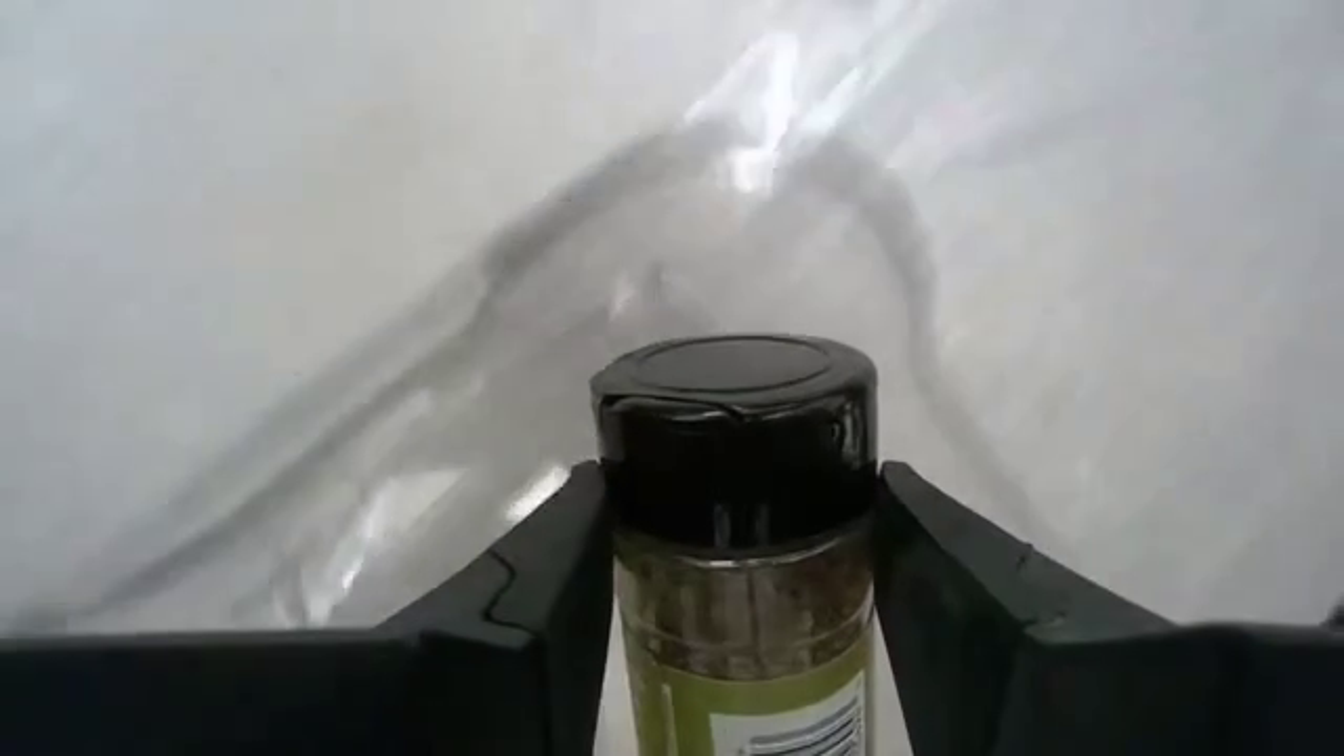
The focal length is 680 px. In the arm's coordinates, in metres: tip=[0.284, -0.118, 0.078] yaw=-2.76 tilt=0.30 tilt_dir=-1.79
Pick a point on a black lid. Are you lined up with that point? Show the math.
Black lid: at (736, 410)
Where the gripper would land: (739, 502)
Offset right in the image ≈ -0.006 m
Offset up in the image ≈ 0.019 m
Image right, in the arm's axes = (cos(yaw), sin(yaw)) = (cos(-2.76), sin(-2.76)) = (-0.928, -0.372)
Image up, in the arm's axes = (-sin(yaw), cos(yaw)) = (0.372, -0.928)
Move = offset right · image right + offset up · image up = -0.006 · (-0.928, -0.372) + 0.019 · (0.372, -0.928) = (0.013, -0.015) m
Goal = tip + move = (0.284, -0.118) + (0.013, -0.015) = (0.297, -0.133) m
Length of the move = √(0.013² + (-0.015)²) = 0.01985 m
Lined up (within 0.02 m)? 0.01985 < 0.02, so yes
